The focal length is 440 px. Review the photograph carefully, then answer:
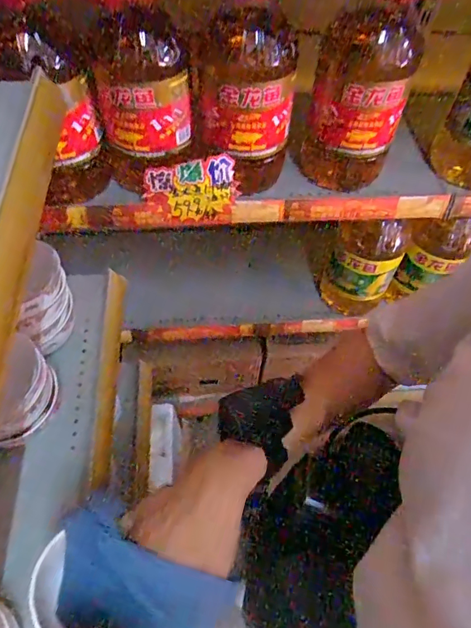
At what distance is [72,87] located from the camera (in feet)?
2.00

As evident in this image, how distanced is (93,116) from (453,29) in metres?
0.54

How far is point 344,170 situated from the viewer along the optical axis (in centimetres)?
76.4

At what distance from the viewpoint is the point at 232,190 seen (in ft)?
2.37

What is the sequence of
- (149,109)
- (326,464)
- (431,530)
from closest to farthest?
(431,530)
(326,464)
(149,109)

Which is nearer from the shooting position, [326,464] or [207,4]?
[326,464]

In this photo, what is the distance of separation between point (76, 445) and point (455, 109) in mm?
732

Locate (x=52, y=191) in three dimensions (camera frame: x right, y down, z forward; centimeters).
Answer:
(-29.1, -19.4, 69.2)

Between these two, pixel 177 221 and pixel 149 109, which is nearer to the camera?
pixel 149 109

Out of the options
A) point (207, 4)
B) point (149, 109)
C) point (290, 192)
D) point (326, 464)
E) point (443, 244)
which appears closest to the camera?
point (326, 464)

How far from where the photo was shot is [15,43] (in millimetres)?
562

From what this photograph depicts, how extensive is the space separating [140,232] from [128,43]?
0.29 metres

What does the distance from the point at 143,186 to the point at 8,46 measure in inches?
9.73

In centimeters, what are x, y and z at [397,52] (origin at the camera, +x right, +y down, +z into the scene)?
(25.7, -41.6, 69.4)

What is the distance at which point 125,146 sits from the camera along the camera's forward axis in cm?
67.8

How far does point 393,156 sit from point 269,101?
26.0 cm

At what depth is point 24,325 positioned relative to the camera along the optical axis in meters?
0.52

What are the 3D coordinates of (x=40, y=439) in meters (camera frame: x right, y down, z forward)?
(-0.238, 0.153, 0.532)

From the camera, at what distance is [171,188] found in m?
0.71

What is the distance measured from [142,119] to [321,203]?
31.8 cm

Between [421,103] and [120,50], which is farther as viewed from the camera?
[421,103]

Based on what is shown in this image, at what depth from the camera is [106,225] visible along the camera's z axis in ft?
2.43

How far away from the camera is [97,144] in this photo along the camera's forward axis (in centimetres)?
67.0
